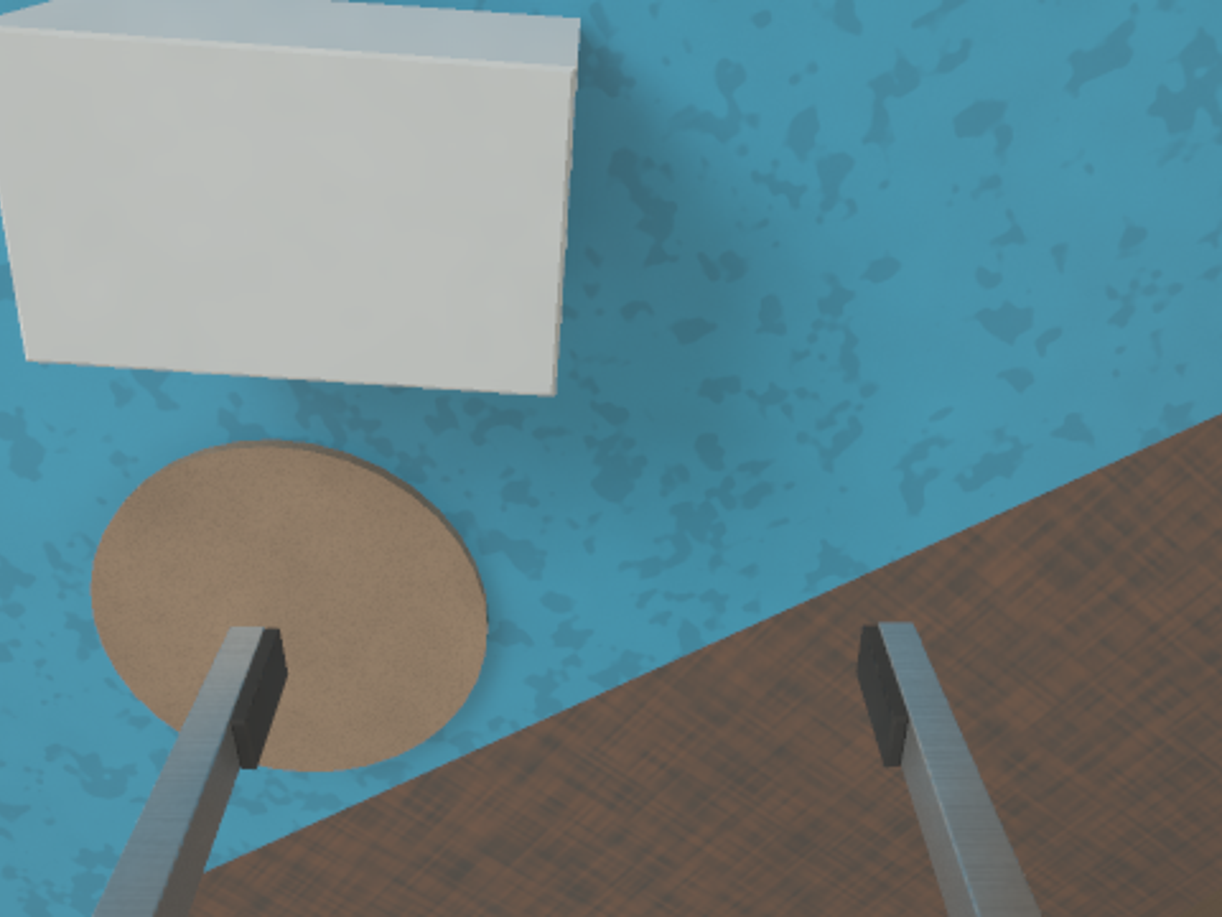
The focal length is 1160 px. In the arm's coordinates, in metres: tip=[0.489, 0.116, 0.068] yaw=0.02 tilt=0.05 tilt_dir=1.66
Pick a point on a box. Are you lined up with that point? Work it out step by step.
Box: at (286, 187)
Spot straight below the gripper: (579, 344)
Offset right in the image ≈ -0.048 m
Offset up in the image ≈ 0.053 m
Image right, in the arm's axes = (cos(yaw), sin(yaw)) = (cos(0.02), sin(0.02)) = (1.000, 0.020)
Image up, in the arm's axes = (-sin(yaw), cos(yaw)) = (-0.020, 1.000)
Move = offset right × image right + offset up × image up = -0.048 × (1.000, 0.020) + 0.053 × (-0.020, 1.000) = (-0.049, 0.052) m
Goal = tip + move = (0.489, 0.116) + (-0.049, 0.052) = (0.440, 0.168) m
Distance to move = √((-0.049)² + 0.052²) = 0.071 m
Lined up (within 0.02 m)? 0.071 ≥ 0.02, so no
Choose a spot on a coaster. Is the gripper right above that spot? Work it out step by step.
Coaster: at (309, 574)
Spot straight below the gripper: (579, 344)
Offset right in the image ≈ -0.070 m
Offset up in the image ≈ -0.062 m
Image right, in the arm's axes = (cos(yaw), sin(yaw)) = (cos(0.02), sin(0.02)) = (1.000, 0.020)
Image up, in the arm's axes = (-sin(yaw), cos(yaw)) = (-0.020, 1.000)
Move = offset right × image right + offset up × image up = -0.070 × (1.000, 0.020) + (-0.062) × (-0.020, 1.000) = (-0.069, -0.063) m
Goal = tip + move = (0.489, 0.116) + (-0.069, -0.063) = (0.420, 0.053) m
Distance to move = √((-0.069)² + (-0.063)²) = 0.093 m
Lined up (within 0.02 m)? 0.093 ≥ 0.02, so no
